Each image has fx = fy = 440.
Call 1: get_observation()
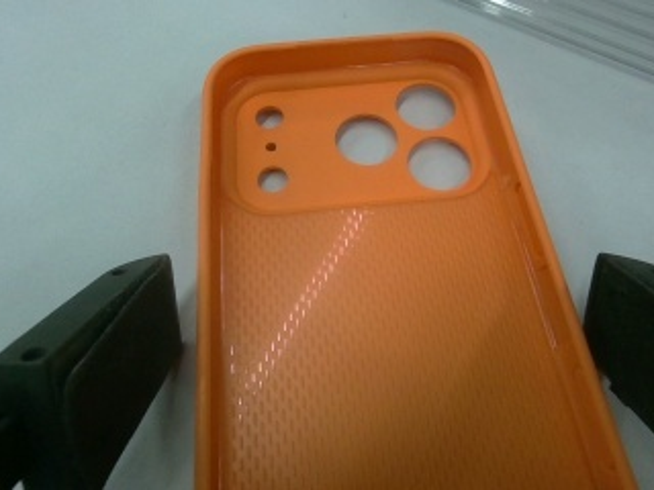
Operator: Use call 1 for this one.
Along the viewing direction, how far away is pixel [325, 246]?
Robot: 4.0 inches
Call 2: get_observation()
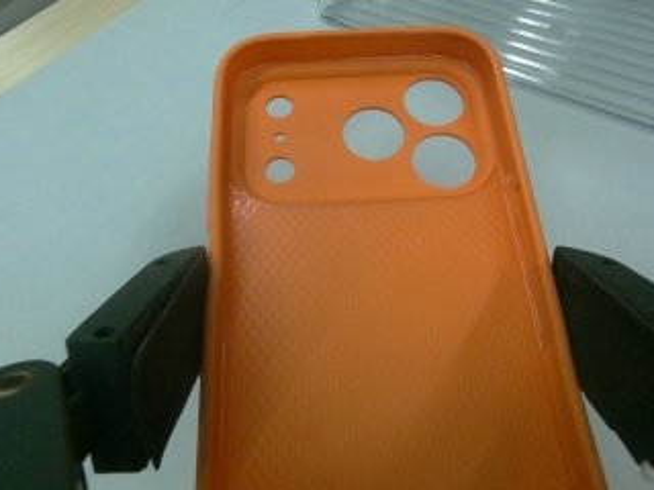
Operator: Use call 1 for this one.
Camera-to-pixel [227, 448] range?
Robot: 3.3 inches
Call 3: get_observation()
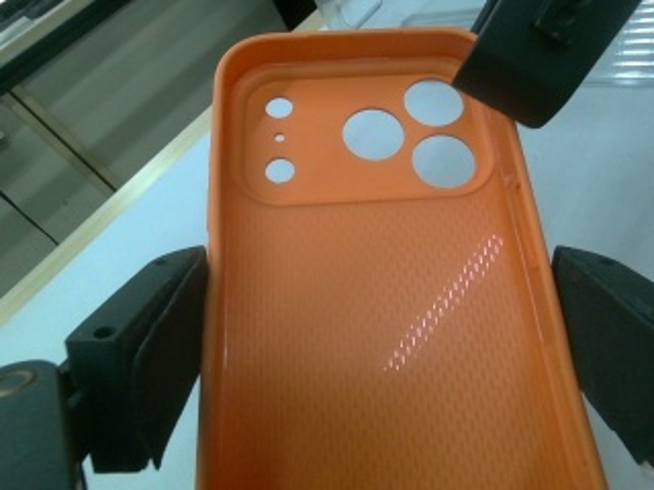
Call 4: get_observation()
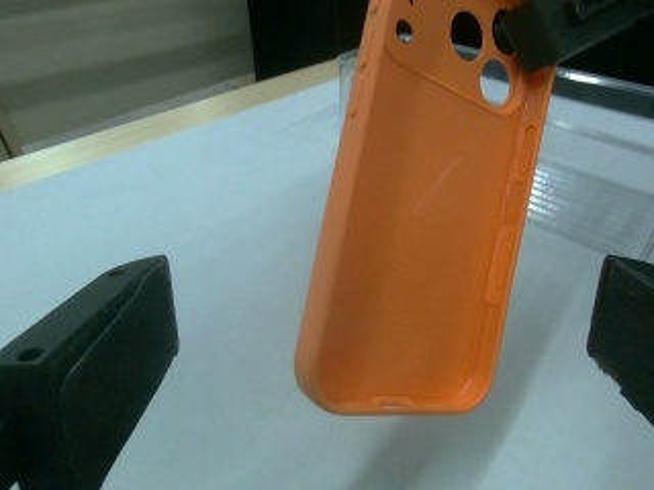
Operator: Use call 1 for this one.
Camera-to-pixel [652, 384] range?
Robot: 2.8 inches
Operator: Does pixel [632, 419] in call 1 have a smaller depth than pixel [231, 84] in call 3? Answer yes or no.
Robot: Yes
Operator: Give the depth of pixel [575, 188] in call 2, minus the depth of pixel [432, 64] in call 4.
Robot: 1.2 inches
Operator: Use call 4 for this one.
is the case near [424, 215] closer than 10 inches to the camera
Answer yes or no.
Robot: Yes
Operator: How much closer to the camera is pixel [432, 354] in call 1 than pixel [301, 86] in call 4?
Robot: 18.3 inches
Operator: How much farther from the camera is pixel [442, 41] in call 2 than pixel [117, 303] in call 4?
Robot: 1.2 inches
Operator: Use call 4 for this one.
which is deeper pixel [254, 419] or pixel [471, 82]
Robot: Pixel [254, 419]
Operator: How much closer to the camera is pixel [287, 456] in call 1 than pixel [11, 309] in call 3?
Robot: 12.3 inches
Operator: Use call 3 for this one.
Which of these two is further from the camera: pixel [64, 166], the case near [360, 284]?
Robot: Pixel [64, 166]
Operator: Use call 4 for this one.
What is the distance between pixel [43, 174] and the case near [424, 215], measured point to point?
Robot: 14.6 inches
